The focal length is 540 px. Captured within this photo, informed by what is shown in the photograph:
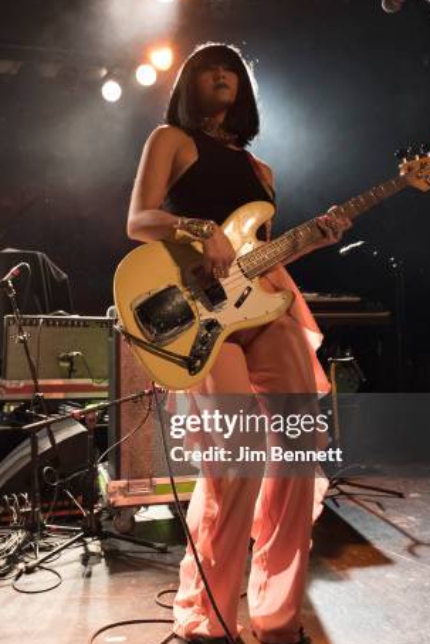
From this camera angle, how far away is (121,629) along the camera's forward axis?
6.86ft

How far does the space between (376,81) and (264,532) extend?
17.9 feet

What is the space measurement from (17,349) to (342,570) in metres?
2.81

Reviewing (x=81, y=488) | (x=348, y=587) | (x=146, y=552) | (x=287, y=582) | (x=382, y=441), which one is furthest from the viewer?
(x=382, y=441)

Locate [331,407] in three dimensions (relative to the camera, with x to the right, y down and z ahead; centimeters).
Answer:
(105, 77, 494)

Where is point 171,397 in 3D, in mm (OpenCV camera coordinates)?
(-180, 310, 2258)

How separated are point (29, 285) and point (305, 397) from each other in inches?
180

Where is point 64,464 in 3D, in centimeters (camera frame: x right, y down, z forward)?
(-97, 92, 358)

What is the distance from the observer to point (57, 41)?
6.37m

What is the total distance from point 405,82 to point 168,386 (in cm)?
512

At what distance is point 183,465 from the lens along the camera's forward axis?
3518 millimetres

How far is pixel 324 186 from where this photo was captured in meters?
6.68

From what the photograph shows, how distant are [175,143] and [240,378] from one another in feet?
2.97

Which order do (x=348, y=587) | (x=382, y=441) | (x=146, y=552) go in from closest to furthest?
(x=348, y=587)
(x=146, y=552)
(x=382, y=441)

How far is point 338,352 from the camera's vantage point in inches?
216

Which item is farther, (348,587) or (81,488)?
(81,488)

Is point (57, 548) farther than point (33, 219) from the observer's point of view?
No

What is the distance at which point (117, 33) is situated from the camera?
6.41 meters

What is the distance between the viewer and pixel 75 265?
7.26m

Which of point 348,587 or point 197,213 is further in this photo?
point 348,587

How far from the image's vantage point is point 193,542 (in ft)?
6.34

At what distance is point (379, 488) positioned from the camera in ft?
13.4

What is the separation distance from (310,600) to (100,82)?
258 inches
